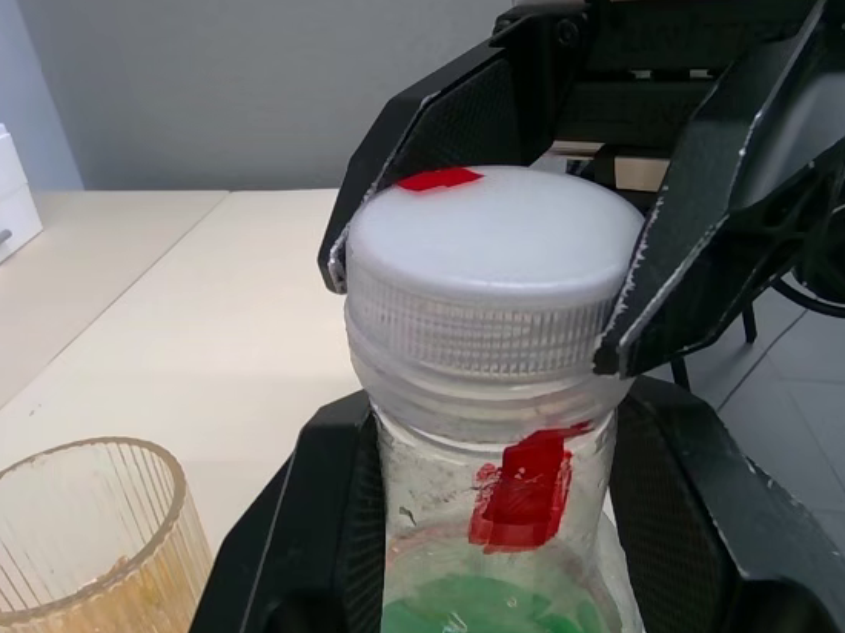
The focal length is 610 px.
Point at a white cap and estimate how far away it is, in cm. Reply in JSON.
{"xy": [487, 272], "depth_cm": 6.1}
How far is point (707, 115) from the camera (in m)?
0.075
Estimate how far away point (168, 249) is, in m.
0.576
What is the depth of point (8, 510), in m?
0.198
